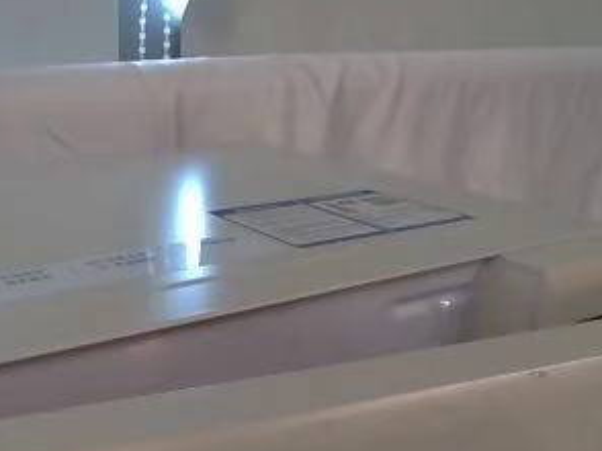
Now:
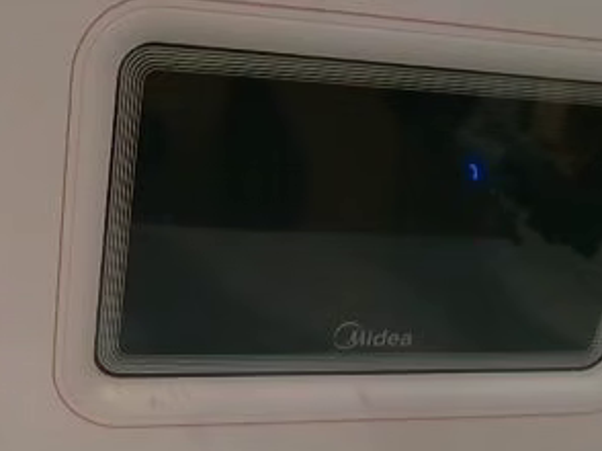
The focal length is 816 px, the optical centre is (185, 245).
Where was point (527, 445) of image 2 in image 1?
out of view
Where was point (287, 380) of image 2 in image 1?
out of view
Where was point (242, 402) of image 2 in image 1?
out of view
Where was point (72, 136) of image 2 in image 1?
out of view
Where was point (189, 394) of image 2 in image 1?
out of view
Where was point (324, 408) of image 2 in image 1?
out of view
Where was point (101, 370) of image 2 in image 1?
out of view
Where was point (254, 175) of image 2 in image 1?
out of view
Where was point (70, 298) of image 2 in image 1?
out of view
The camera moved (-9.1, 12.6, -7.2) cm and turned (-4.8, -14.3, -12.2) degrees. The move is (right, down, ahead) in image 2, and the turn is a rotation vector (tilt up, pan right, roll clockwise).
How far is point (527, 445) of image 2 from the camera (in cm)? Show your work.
Match in image 1: out of view, so can't triangulate
Depth by eye ≈ 36.3 cm
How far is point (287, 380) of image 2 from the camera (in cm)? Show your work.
Match in image 1: out of view, so can't triangulate
Depth by eye ≈ 32.6 cm
